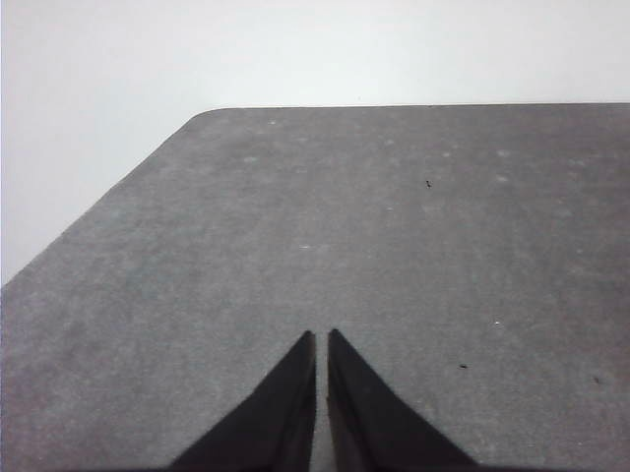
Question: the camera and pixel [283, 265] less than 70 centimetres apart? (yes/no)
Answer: Yes

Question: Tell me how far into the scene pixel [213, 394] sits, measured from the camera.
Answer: Approximately 25.6 centimetres.

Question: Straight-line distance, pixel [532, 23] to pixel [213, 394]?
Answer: That's roughly 65.3 centimetres.

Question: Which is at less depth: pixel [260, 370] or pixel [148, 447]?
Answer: Looks like pixel [148, 447].

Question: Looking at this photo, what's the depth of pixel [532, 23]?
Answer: Pixel [532, 23] sits about 63.5 centimetres away.

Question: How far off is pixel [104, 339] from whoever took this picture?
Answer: 29.8 centimetres from the camera.

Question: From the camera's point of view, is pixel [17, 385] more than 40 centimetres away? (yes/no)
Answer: No

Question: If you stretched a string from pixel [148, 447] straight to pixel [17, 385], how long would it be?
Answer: They're about 10.2 centimetres apart.

